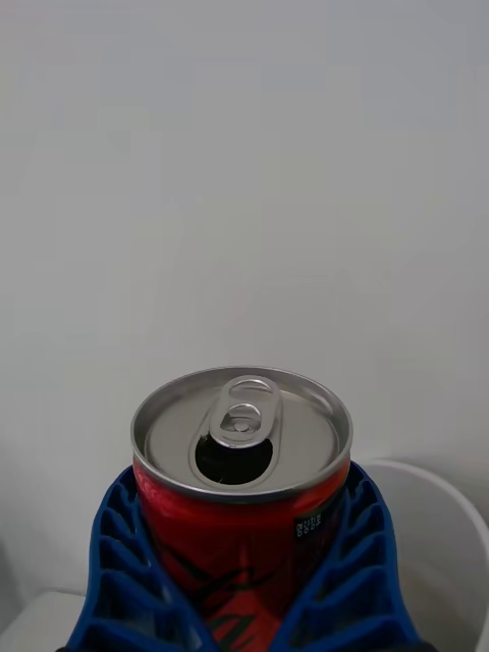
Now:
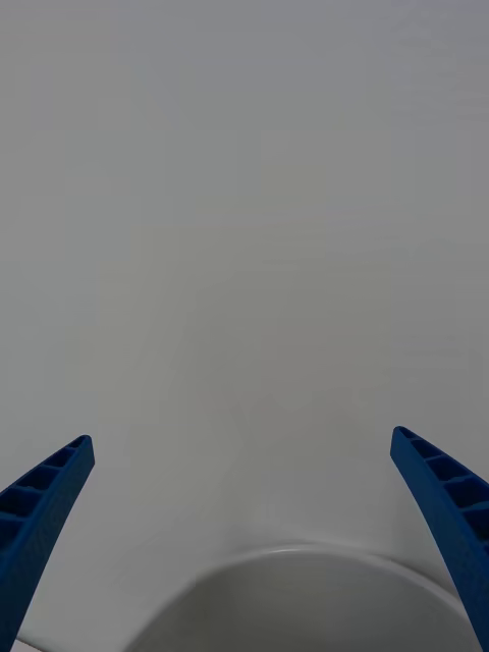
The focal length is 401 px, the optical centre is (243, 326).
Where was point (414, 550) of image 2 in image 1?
[396, 452]
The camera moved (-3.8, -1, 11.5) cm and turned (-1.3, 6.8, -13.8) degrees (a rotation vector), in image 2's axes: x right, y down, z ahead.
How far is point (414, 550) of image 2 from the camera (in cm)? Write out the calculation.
In image 1: (396, 452)
Lens distortion: small
With the camera's turn undone = (396, 452) rotated by (1.3, -6.8, 13.8) degrees = (312, 464)
Disparity in x = 312 − 414 = -102 px
Pixels from centre = 312 − 243 = 69 px
Depth = (focal length × move right − pixels from centre × move ahead) ÷ disparity = (401 × (-3.8) − 69 × 11.5) ÷ (-102) = (-1523.8 − 793.5) ÷ (-102) = -2317.3 ÷ (-102) = 22.7 cm
